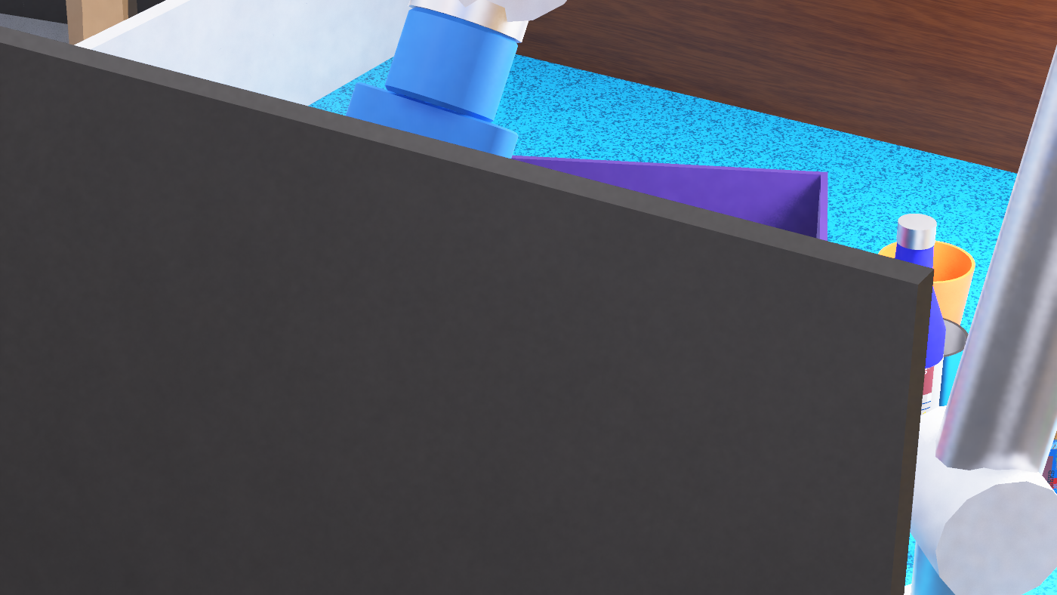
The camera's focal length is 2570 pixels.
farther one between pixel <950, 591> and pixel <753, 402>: Pixel <950, 591>.
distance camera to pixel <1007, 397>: 174 cm.
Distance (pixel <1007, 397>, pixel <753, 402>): 46 cm.
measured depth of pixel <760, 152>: 268 cm.
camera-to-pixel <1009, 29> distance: 258 cm.
